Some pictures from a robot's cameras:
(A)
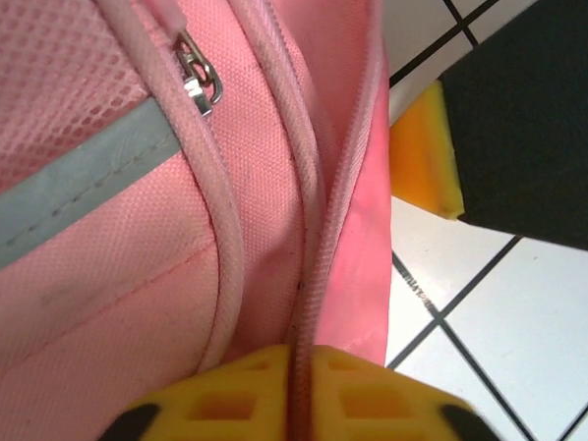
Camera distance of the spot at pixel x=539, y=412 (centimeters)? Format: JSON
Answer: {"result_cm": 19.7}
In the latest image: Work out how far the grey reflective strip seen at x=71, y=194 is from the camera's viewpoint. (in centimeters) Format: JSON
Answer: {"result_cm": 7.8}
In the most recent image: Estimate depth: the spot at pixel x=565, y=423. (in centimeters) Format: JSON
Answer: {"result_cm": 20.1}
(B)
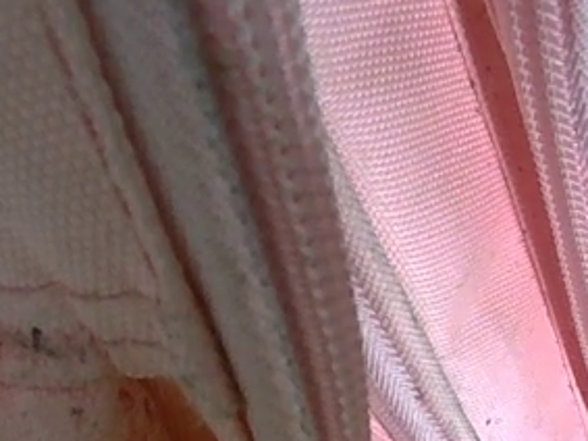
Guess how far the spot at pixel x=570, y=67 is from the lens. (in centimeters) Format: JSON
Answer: {"result_cm": 9.2}
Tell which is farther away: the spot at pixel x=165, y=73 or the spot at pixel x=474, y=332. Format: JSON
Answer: {"result": "spot at pixel x=474, y=332"}
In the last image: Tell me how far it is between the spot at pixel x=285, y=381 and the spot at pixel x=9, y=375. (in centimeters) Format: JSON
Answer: {"result_cm": 2.5}
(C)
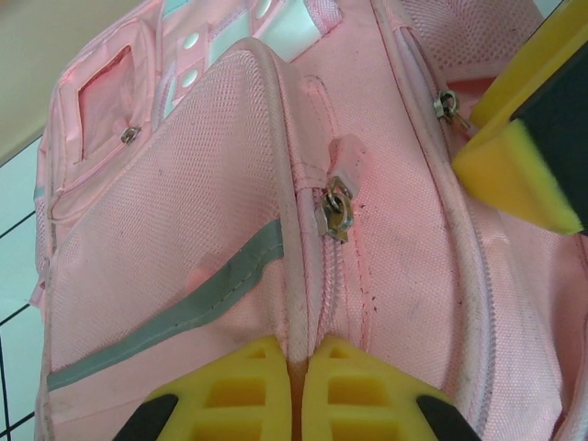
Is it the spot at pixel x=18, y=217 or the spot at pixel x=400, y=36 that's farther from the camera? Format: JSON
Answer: {"result": "spot at pixel x=18, y=217"}
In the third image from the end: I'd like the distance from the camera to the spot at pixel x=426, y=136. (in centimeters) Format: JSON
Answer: {"result_cm": 9.8}
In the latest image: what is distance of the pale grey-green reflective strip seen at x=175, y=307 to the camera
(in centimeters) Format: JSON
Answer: {"result_cm": 13.4}
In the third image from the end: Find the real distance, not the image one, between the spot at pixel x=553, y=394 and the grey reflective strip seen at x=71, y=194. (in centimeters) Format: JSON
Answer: {"result_cm": 23.6}
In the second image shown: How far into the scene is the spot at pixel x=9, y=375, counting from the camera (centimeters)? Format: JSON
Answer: {"result_cm": 7.0}
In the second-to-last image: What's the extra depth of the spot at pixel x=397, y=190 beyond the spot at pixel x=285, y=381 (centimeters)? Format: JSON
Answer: {"result_cm": 3.6}
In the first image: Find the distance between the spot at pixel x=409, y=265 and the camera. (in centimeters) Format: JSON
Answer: {"result_cm": 17.9}
